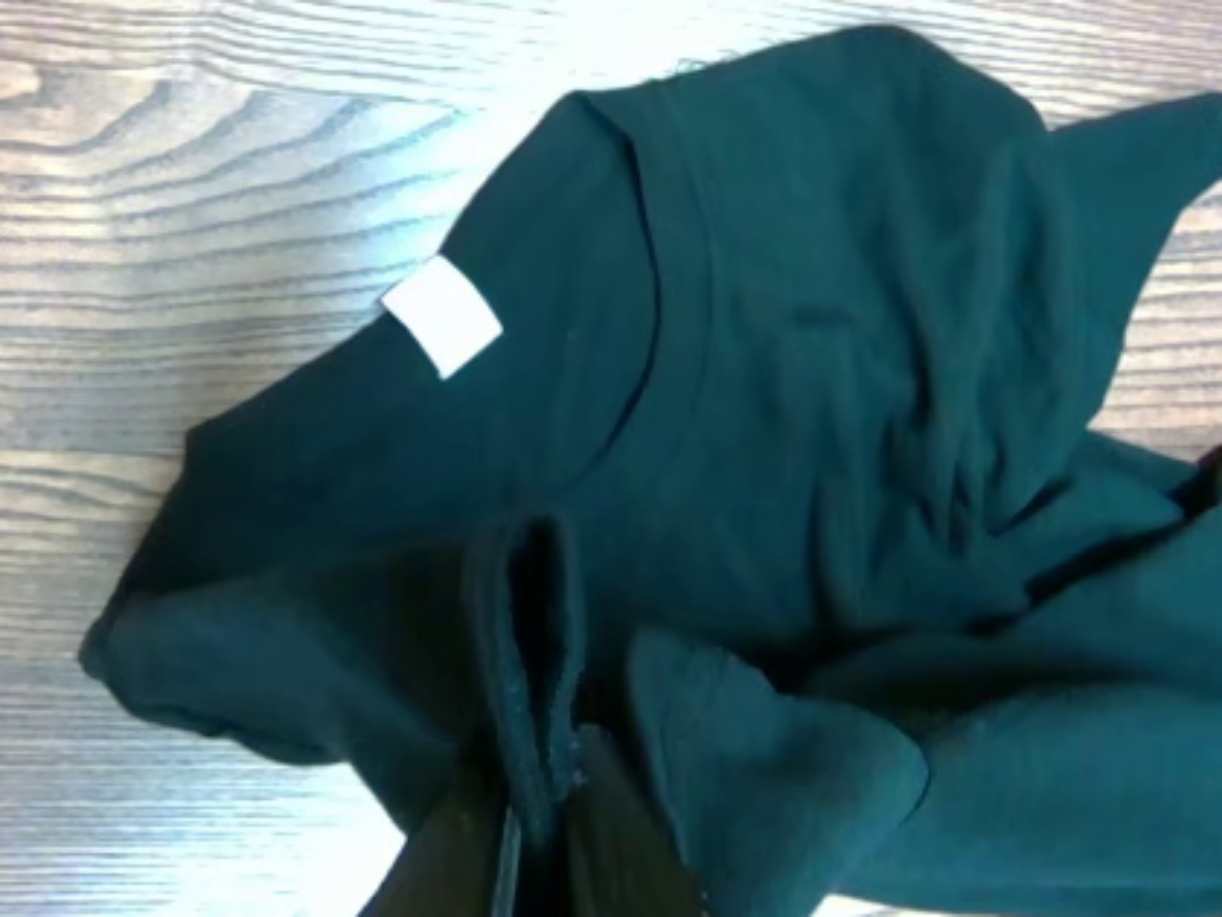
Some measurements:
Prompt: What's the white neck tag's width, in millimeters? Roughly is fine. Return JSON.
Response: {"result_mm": 33}

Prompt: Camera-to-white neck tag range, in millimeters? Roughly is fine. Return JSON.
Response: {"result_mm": 317}

